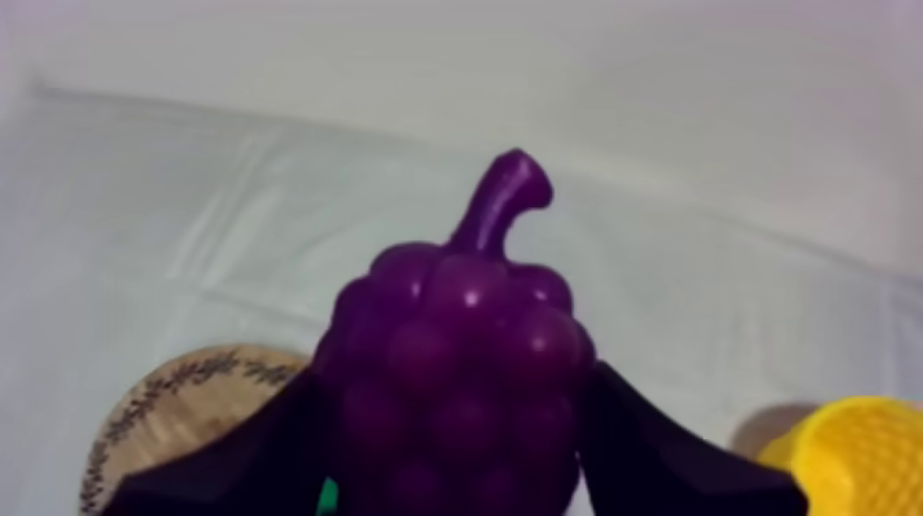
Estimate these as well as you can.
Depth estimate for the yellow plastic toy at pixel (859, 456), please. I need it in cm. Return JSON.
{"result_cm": 37.5}
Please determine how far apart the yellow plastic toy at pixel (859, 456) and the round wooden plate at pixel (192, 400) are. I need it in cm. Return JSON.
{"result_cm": 60.1}
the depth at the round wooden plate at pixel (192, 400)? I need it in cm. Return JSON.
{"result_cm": 40.2}
